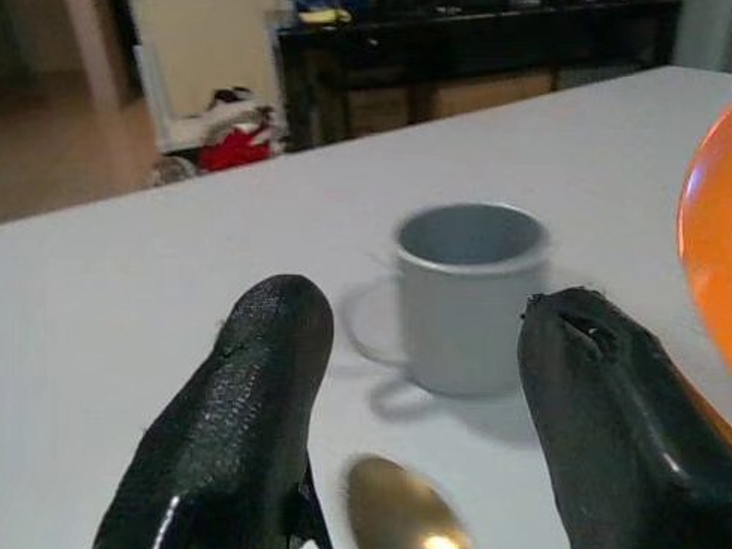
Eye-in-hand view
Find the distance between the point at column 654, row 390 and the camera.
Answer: Around 6.7 centimetres.
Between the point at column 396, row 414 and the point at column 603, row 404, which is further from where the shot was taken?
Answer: Farther: the point at column 396, row 414
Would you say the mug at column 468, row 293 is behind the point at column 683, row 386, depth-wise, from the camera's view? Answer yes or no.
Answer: yes
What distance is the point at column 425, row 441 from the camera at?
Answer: 30.3 centimetres from the camera.
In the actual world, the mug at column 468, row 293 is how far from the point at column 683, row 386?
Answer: Just about 22.8 centimetres.
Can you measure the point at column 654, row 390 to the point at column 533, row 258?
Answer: Somewhere around 22.6 centimetres.
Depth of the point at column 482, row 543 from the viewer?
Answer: Roughly 25.1 centimetres from the viewpoint.
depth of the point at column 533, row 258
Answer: 28.7 centimetres.
